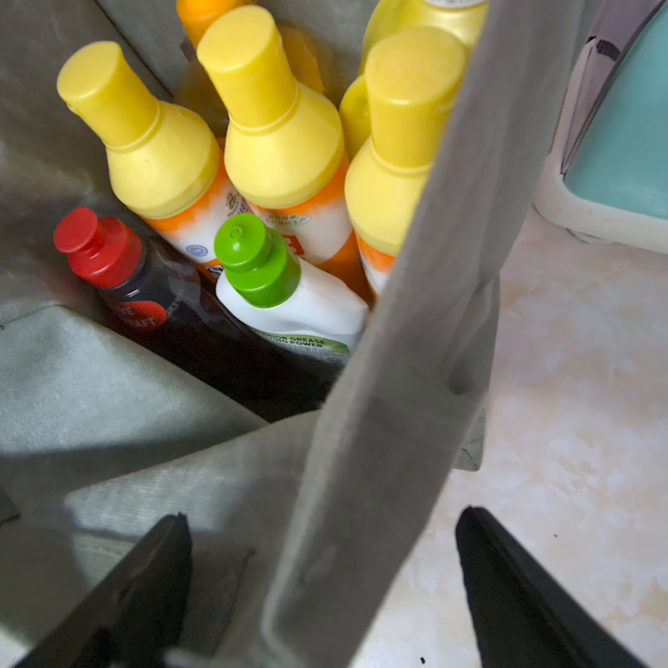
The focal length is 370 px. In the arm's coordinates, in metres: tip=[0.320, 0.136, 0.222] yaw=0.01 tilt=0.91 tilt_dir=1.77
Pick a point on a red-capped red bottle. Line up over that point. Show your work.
Red-capped red bottle: pixel (147, 281)
Where the gripper would land: (389, 513)
Error right in the image ≈ -0.103 m
Error up in the image ≈ 0.101 m
Image right, in the arm's axes = (cos(yaw), sin(yaw)) = (cos(0.01), sin(0.01)) = (1.000, 0.010)
Image up, in the arm's axes = (-sin(yaw), cos(yaw)) = (-0.010, 1.000)
Move = error right · image right + error up · image up = -0.103 · (1.000, 0.010) + 0.101 · (-0.010, 1.000) = (-0.104, 0.100) m
New position = tip + move = (0.320, 0.136) + (-0.104, 0.100) = (0.216, 0.236) m
Length of the move = √((-0.104)² + 0.100²) = 0.144 m
Lined up before moving (within 0.02 m)? 0.144 ≥ 0.02, so no
